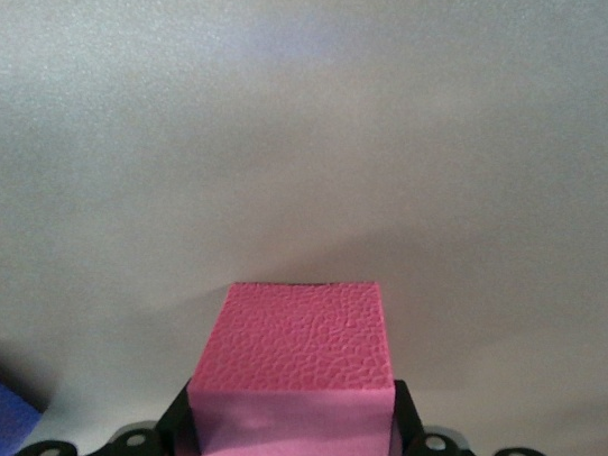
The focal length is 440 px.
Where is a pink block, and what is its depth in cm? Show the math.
Pixel: (292, 391)
Edges: (190, 397), (393, 397)
Span in the image = 393 - 190 = 203 px
True span ≈ 5.8 cm
Depth = focal length × true span / span in the image = 440 × 5.8 / 203 = 12.6 cm
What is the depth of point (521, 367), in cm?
19.5
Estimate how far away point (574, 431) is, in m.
0.213
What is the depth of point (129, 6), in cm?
13.3
